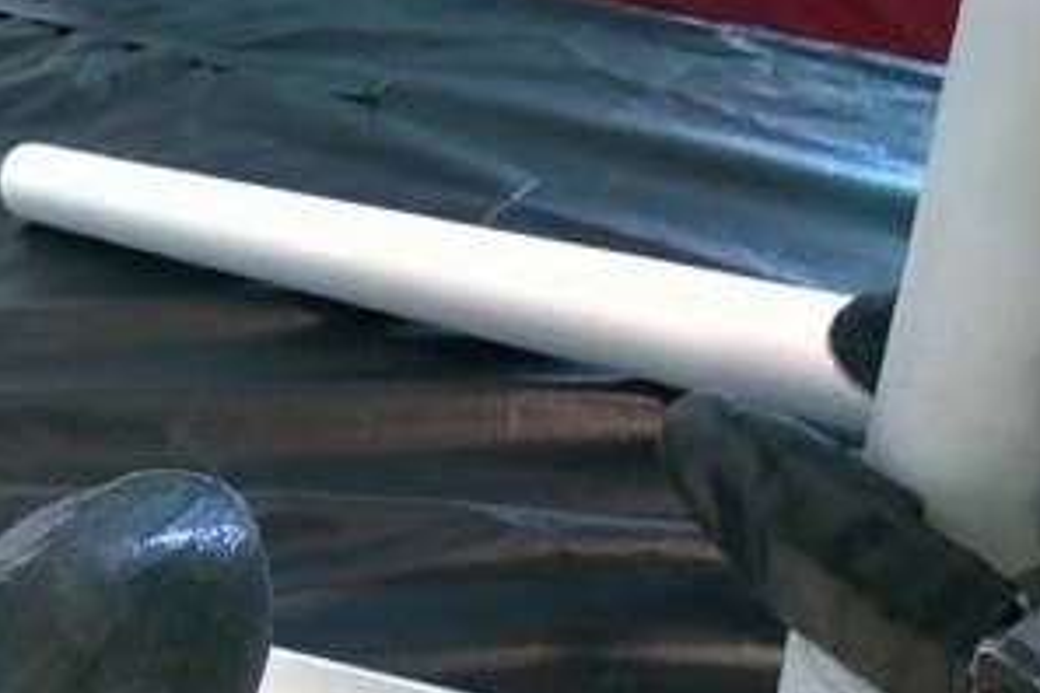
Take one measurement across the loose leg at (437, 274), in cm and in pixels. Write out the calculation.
Real size: about 3.4 cm
Edges: (426, 323), (451, 221)
Size in pixels = sqrt((451 - 426)^2 + (323 - 221)^2) = 105 px
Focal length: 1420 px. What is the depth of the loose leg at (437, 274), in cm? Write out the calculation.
Depth = focal length * real size / size in pixels = 1420 * 3.4 / 105 = 46.0 cm
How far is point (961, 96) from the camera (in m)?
0.174
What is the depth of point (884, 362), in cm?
20.9
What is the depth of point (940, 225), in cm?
18.3
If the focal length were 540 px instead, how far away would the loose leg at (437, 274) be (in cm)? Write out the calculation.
Depth = focal length * real size / size in pixels = 540 * 3.4 / 105 = 17.5 cm
